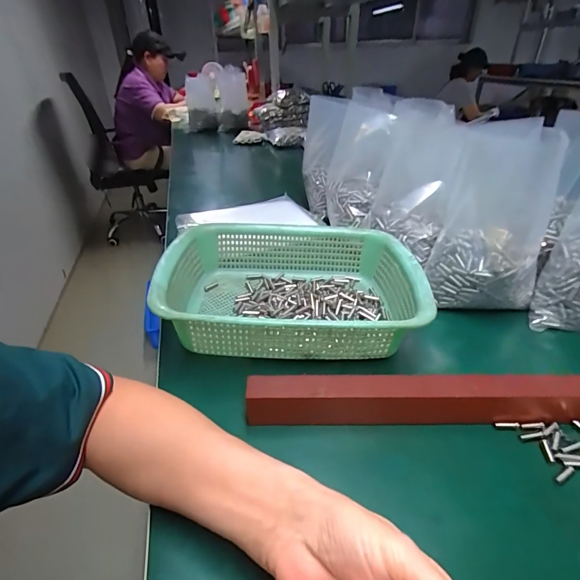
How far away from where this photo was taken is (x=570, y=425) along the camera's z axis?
1.082ft

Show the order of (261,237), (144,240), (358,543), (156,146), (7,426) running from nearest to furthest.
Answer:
(358,543) → (7,426) → (261,237) → (156,146) → (144,240)

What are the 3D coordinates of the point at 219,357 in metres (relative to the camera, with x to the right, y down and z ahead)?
(-0.075, 0.072, 0.385)

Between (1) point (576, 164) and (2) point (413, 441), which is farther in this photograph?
(1) point (576, 164)

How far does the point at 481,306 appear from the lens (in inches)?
18.67

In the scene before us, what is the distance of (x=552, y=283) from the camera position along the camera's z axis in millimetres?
451

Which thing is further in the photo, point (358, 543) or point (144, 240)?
point (144, 240)

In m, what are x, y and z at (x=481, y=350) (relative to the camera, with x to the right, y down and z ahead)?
(0.252, 0.080, 0.477)

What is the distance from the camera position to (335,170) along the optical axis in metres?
0.686

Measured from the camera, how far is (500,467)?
0.970 feet

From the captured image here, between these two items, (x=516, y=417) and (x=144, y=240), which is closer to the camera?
(x=516, y=417)

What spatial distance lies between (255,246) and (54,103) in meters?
1.720

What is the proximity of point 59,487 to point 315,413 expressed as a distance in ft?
0.663

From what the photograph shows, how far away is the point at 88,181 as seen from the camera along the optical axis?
6.153 ft

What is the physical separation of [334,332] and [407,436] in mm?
113

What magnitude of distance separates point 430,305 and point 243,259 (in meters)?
0.273

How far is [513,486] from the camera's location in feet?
0.929

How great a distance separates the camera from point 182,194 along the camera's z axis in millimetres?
968

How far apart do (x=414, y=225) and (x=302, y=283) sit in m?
0.186

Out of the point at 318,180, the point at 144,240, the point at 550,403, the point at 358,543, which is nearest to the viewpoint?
the point at 358,543

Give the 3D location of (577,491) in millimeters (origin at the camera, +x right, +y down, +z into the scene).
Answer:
(222, 156, 279)

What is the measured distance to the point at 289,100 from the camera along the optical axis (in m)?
1.354

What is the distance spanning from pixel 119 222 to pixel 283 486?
2.402 metres
